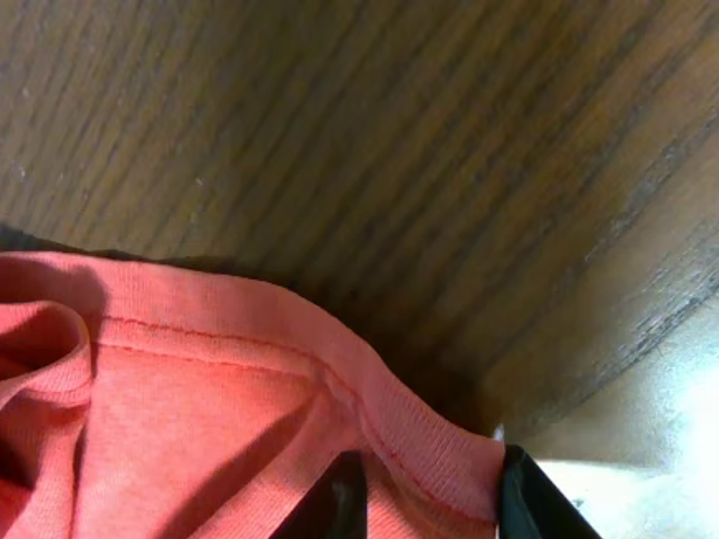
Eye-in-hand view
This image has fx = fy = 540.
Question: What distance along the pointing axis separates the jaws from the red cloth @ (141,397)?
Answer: 2.0 cm

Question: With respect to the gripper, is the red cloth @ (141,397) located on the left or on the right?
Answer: left

